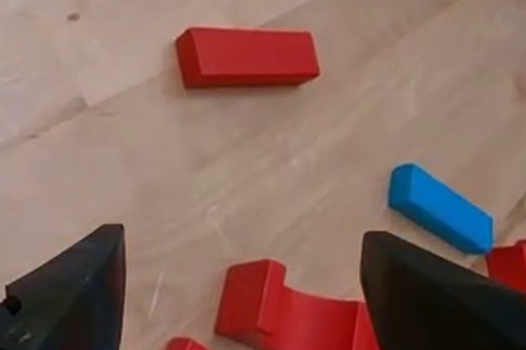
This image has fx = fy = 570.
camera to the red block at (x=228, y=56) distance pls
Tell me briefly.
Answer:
The depth of the red block at (x=228, y=56) is 267mm.
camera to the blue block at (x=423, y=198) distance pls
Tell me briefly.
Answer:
The depth of the blue block at (x=423, y=198) is 318mm.
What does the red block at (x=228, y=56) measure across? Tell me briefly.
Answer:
The breadth of the red block at (x=228, y=56) is about 27mm.
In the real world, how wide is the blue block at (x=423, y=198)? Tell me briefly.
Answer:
The real-world width of the blue block at (x=423, y=198) is close to 26mm.
